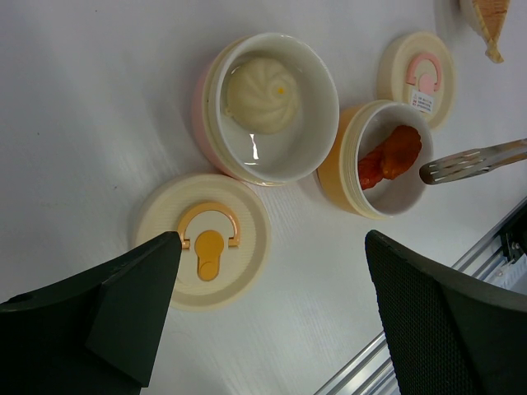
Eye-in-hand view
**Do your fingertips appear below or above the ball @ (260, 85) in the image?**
below

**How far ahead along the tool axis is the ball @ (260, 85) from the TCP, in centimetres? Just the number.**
13.3

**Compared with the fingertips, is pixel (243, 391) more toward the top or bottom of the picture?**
bottom

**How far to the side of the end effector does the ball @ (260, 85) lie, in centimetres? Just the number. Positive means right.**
-0.7

